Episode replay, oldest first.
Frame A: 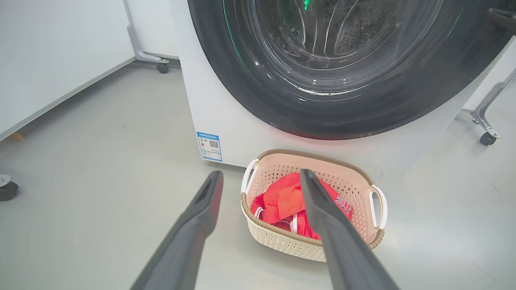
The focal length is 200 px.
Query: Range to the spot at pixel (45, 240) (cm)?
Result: 33.7 centimetres
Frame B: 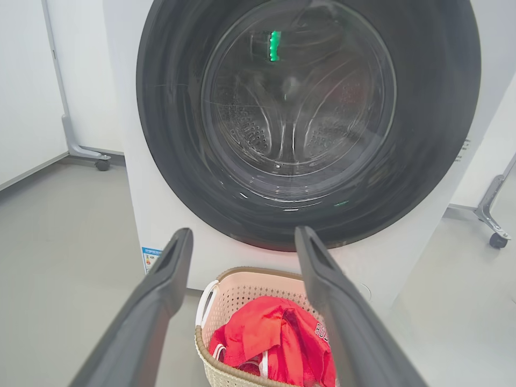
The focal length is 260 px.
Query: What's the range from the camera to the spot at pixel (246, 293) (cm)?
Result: 51.1 centimetres
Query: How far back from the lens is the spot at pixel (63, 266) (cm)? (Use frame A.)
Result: 32.5 centimetres
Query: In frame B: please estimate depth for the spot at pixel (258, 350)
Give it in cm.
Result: 39.8 centimetres
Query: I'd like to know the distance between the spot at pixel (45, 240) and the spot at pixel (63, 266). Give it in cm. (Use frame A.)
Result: 6.5 centimetres
